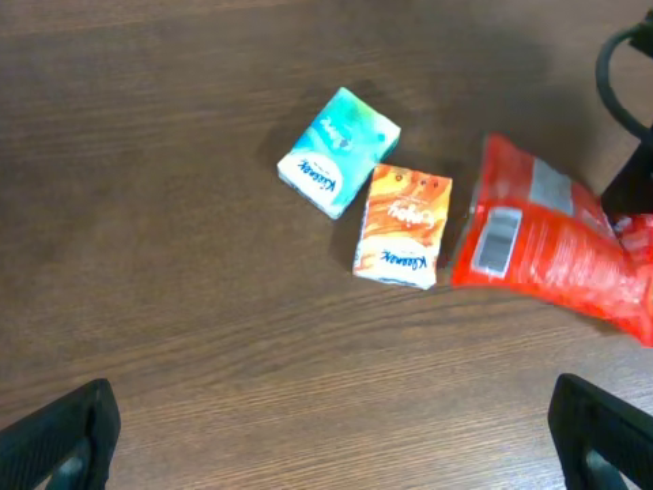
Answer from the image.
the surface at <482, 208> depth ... 288 mm
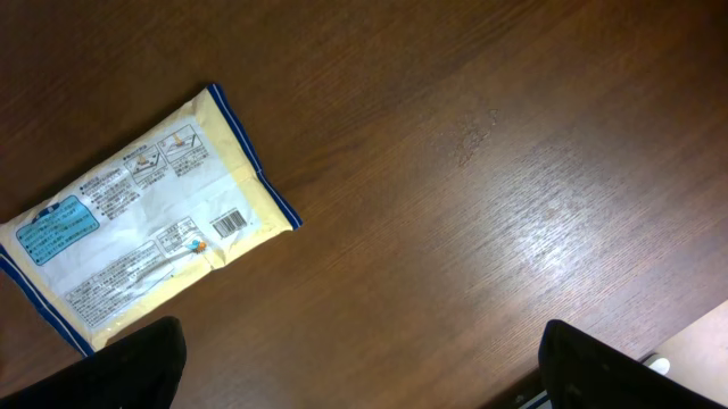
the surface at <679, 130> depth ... 356 mm
